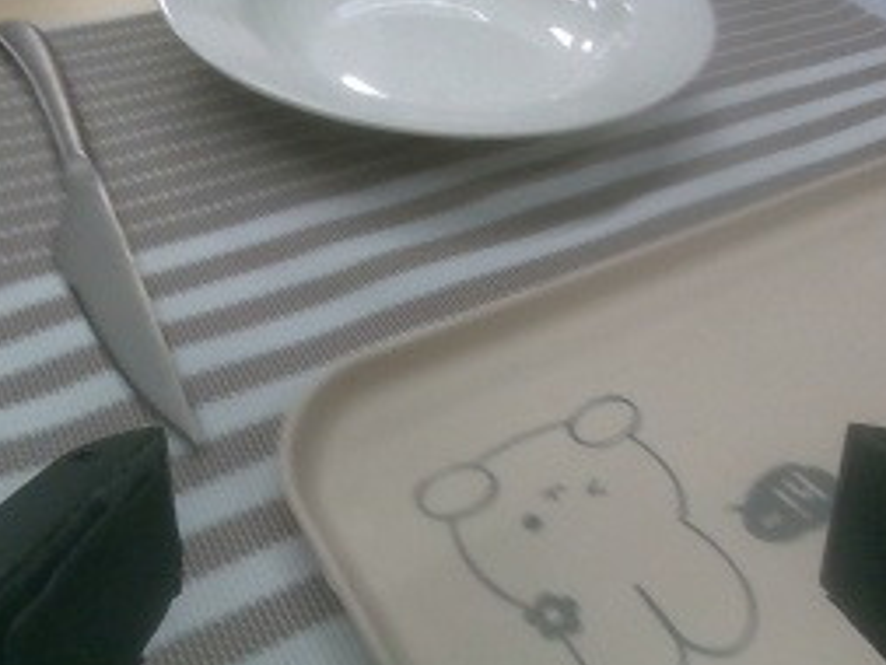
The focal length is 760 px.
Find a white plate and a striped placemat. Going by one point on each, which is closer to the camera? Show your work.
White plate: pixel (439, 64), depth ~ 30.7 cm
Striped placemat: pixel (327, 232), depth ~ 24.6 cm
Comparison: 24.6 < 30.7
Closer: striped placemat
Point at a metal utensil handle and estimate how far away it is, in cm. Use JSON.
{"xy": [15, 36], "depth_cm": 30.4}
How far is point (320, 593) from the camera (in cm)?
17.0
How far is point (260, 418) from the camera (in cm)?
19.9
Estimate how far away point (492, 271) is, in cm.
24.1
